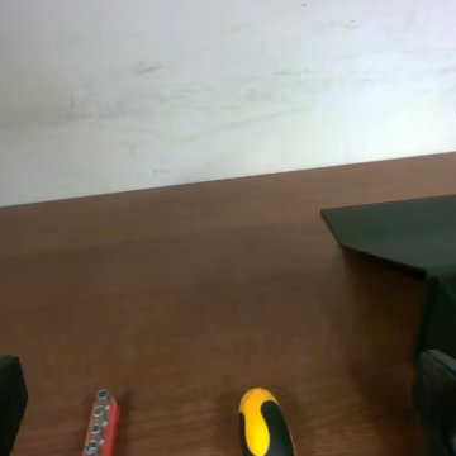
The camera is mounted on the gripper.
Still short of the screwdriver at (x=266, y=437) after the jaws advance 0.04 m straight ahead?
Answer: yep
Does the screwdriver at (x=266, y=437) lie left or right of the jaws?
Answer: right
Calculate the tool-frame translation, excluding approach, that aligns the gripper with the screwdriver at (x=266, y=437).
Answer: right by 0.026 m, then down by 0.136 m
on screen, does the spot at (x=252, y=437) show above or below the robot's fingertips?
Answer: below
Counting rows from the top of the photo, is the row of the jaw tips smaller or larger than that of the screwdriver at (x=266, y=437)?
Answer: smaller
